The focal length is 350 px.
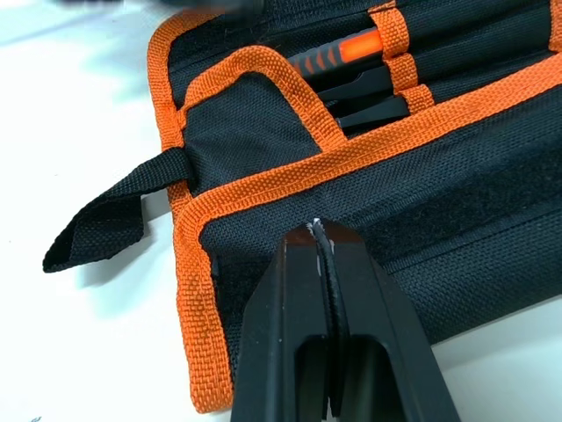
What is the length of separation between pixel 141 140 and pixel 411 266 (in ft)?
0.37

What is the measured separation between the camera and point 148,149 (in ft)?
0.45

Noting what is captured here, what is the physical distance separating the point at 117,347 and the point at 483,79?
0.485ft

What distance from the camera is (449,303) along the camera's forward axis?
87 mm

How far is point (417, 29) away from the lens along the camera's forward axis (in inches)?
4.68

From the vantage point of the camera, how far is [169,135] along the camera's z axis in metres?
0.13

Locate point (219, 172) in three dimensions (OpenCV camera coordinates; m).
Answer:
(-0.020, -0.012, 0.115)

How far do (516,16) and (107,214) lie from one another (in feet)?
0.51

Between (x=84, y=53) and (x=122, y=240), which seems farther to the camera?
(x=84, y=53)

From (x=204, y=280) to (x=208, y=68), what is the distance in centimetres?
8.9

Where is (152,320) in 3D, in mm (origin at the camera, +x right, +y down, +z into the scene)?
(-39, 34, 104)

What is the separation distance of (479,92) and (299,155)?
6.2 cm

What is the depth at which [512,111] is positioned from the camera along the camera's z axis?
4.19 inches

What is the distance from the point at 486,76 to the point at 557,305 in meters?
0.08

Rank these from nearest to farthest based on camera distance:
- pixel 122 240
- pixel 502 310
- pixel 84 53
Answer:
pixel 502 310 < pixel 122 240 < pixel 84 53

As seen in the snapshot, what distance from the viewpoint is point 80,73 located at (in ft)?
0.56

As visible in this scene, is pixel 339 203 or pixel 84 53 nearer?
pixel 339 203

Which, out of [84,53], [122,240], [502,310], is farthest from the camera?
[84,53]

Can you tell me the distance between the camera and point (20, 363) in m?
0.10

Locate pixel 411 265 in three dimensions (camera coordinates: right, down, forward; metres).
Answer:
(0.035, 0.015, 0.091)

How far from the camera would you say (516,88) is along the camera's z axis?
0.361 ft

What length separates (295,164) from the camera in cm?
11.0
